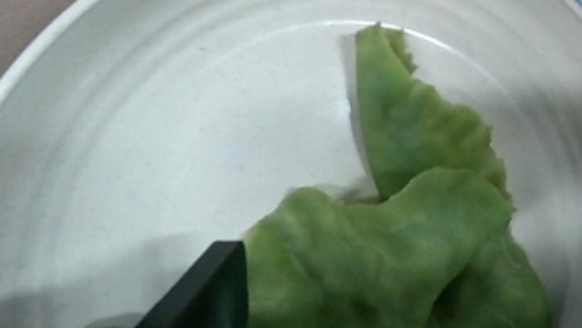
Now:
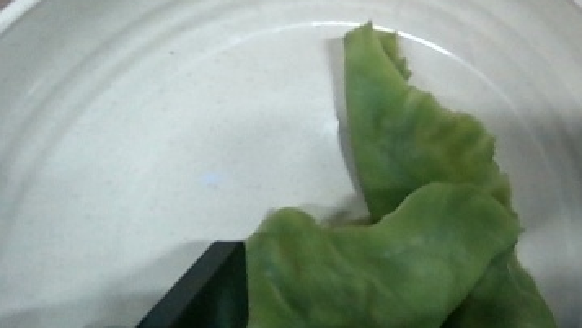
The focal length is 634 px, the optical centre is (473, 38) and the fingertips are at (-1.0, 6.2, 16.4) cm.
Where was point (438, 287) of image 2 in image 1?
[438, 259]
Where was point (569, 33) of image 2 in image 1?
[561, 31]
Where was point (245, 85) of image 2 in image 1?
[267, 77]
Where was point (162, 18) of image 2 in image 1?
[193, 19]
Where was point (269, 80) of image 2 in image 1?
[289, 73]
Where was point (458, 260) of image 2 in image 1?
[457, 235]
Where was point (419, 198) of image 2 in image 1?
[422, 181]
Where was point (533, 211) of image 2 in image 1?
[526, 191]
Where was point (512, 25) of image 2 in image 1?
[509, 22]
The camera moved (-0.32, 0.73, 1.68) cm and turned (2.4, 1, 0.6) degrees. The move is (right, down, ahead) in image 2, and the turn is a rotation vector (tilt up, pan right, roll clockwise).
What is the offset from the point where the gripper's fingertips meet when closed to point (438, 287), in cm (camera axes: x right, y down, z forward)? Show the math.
Same point in image 1: (438, 259)
Lens distortion: small
Corrected for the turn = (438, 259) rotated by (-2.4, -1, -0.6) degrees = (429, 290)
Disparity in x = 429 − 438 = -9 px, too small to triangulate
Depth ≈ 15.1 cm
Right of the camera = (x − centre x) × depth / focal length = (438 − 473) × 15.1 / 634 = -0.8 cm
Down from the camera = (y − centre y) × depth / focal length = (287 − 38) × 15.1 / 634 = 5.9 cm
Offset = (right, down, depth) − fingertips = (-0.8, 5.9, 15.1) − (-1.0, 6.2, 16.4) = (0.2, -0.3, -1.3) cm
Would the fingertips close on that exact spot? yes
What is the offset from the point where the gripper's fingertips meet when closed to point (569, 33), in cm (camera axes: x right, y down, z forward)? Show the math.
Same point in image 1: (561, 31)
Lens distortion: small
Corrected for the turn = (561, 31) rotated by (-2.4, -1, -0.6) degrees = (550, 57)
Disparity in y = 57 − 33 = 24 px
Pixels from centre = 57 − 38 = 19 px
Depth = (focal length × move down − pixels from centre × move ahead) / disparity = (634 × 0.73 − 19 × 1.68) / 24 = (462.82 − 31.92) / 24 = 430.9 / 24 = 18.0 cm
Right of the camera = (x − centre x) × depth / focal length = (569 − 473) × 18.0 / 634 = 2.7 cm
Down from the camera = (y − centre y) × depth / focal length = (33 − 38) × 18.0 / 634 = -0.1 cm
Offset = (right, down, depth) − fingertips = (2.7, -0.1, 18.0) − (-1.0, 6.2, 16.4) = (3.7, -6.3, 1.6) cm
Would the fingertips close on that exact spot? no
